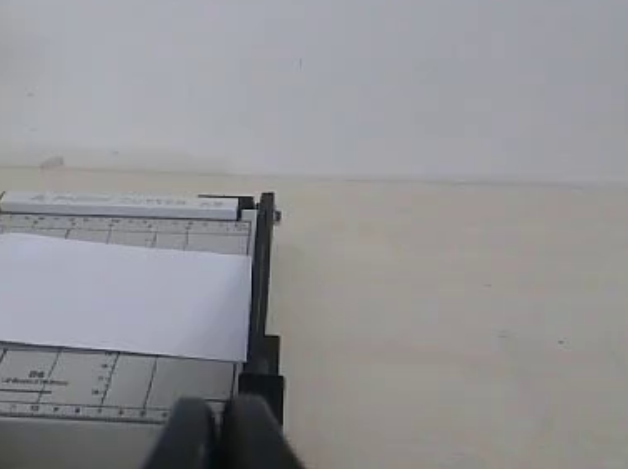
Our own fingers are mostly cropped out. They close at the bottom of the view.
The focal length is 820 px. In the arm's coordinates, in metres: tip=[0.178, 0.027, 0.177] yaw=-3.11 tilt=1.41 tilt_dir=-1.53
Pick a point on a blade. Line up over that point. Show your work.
Blade: pixel (264, 280)
Where the gripper would land: below the image
Gap right in the image ≈ 0.024 m
Gap up in the image ≈ 0.301 m
Image right, in the arm's axes = (cos(yaw), sin(yaw)) = (cos(-3.11), sin(-3.11)) = (-1.000, -0.032)
Image up, in the arm's axes = (-sin(yaw), cos(yaw)) = (0.032, -1.000)
Move = gap right × image right + gap up × image up = 0.024 × (-1.000, -0.032) + 0.301 × (0.032, -1.000) = (-0.014, -0.302) m
Goal = tip + move = (0.178, 0.027) + (-0.014, -0.302) = (0.164, -0.275) m
Length of the move = √((-0.014)² + (-0.302)²) = 0.302 m
Already lined up (within 0.02 m)? 0.302 ≥ 0.02, so no
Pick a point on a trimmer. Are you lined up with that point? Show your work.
Trimmer: pixel (25, 388)
Where the gripper would land: below the image
Gap right in the image ≈ -0.092 m
Gap up in the image ≈ 0.213 m
Image right, in the arm's axes = (cos(yaw), sin(yaw)) = (cos(-3.11), sin(-3.11)) = (-1.000, -0.032)
Image up, in the arm's axes = (-sin(yaw), cos(yaw)) = (0.032, -1.000)
Move = gap right × image right + gap up × image up = -0.092 × (-1.000, -0.032) + 0.213 × (0.032, -1.000) = (0.099, -0.210) m
Goal = tip + move = (0.178, 0.027) + (0.099, -0.210) = (0.277, -0.183) m
Length of the move = √(0.099² + (-0.210)²) = 0.232 m
Lined up (within 0.02 m)? 0.232 ≥ 0.02, so no
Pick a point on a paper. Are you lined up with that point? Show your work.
Paper: pixel (50, 290)
Where the gripper would land: below the image
Gap right in the image ≈ -0.097 m
Gap up in the image ≈ 0.298 m
Image right, in the arm's axes = (cos(yaw), sin(yaw)) = (cos(-3.11), sin(-3.11)) = (-1.000, -0.032)
Image up, in the arm's axes = (-sin(yaw), cos(yaw)) = (0.032, -1.000)
Move = gap right × image right + gap up × image up = -0.097 × (-1.000, -0.032) + 0.298 × (0.032, -1.000) = (0.107, -0.295) m
Goal = tip + move = (0.178, 0.027) + (0.107, -0.295) = (0.285, -0.268) m
Length of the move = √(0.107² + (-0.295)²) = 0.314 m
Lined up (within 0.02 m)? 0.314 ≥ 0.02, so no
